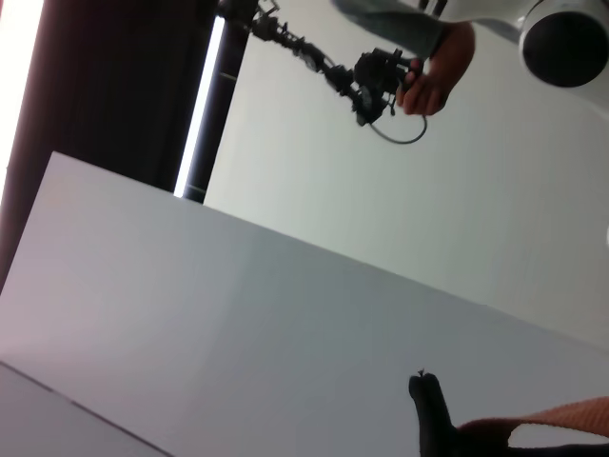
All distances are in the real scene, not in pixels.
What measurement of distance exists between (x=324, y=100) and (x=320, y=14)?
0.24 meters

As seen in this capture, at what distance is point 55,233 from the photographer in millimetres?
1024

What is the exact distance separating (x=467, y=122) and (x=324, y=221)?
47.9cm

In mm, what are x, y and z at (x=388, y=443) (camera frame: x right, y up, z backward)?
(119, -279, -768)

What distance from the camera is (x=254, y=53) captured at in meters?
1.82

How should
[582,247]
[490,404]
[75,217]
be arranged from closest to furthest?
1. [490,404]
2. [75,217]
3. [582,247]

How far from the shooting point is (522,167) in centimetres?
149.8

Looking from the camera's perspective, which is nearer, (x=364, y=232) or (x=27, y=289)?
(x=27, y=289)

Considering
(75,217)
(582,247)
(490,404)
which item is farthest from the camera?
(582,247)

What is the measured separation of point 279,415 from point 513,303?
891mm

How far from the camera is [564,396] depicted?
72.1cm

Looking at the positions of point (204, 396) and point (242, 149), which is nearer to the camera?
point (204, 396)

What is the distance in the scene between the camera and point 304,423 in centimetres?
81.4

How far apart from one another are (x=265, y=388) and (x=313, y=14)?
1.17 metres

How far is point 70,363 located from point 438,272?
96.9 cm

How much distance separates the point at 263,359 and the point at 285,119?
1068mm

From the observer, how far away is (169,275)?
934 millimetres

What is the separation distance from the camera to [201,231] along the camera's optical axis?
931mm

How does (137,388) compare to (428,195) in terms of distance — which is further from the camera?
(428,195)

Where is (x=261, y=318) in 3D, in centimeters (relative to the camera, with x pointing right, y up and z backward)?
(-5.5, -13.1, -86.7)

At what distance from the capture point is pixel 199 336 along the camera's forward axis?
89.7 centimetres

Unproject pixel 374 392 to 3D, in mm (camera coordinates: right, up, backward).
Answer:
(104, -219, -790)

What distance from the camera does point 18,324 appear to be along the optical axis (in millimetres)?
1014
